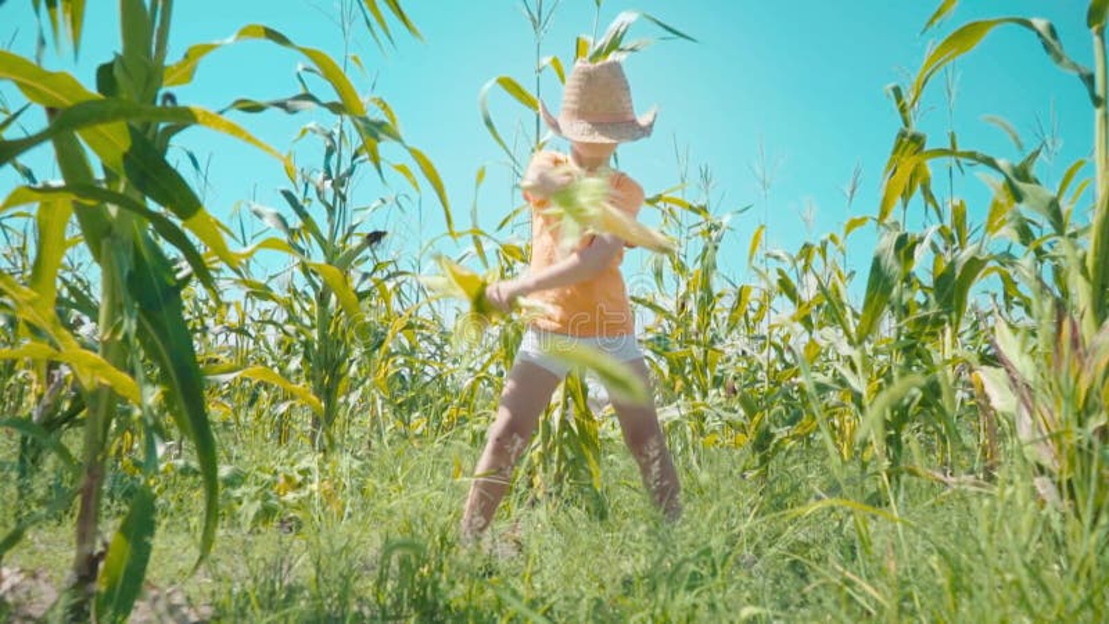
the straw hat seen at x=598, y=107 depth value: 197 cm.
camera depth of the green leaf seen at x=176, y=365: 125 cm.
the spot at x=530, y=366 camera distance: 192 cm.
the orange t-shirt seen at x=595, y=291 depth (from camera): 201 cm.
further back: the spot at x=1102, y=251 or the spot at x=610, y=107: The spot at x=610, y=107.
